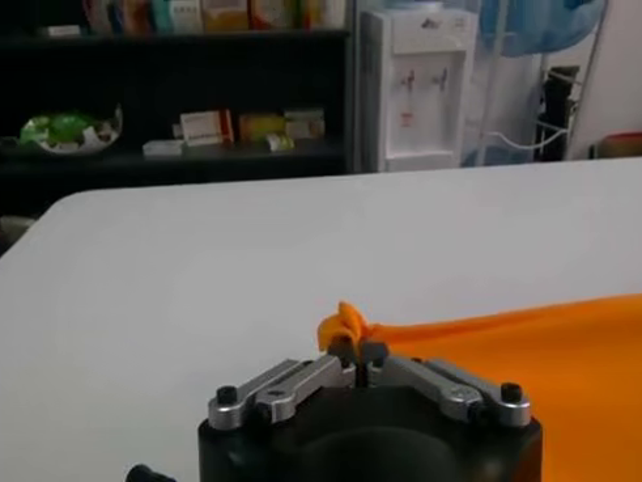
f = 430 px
* **the spot at 483,139 depth from viewpoint:** 61.1in
* **Distance (the spot at 578,257, the spot at 562,380):** 4.7in
* **distance from camera to the spot at 565,102:** 62.7in
* **closest between the spot at 578,257 and the spot at 562,380:** The spot at 562,380
* **estimated depth of the spot at 392,38:** 48.7in
* **depth at the spot at 191,346:** 10.4in
* **the spot at 425,324 depth from viewpoint:** 10.5in
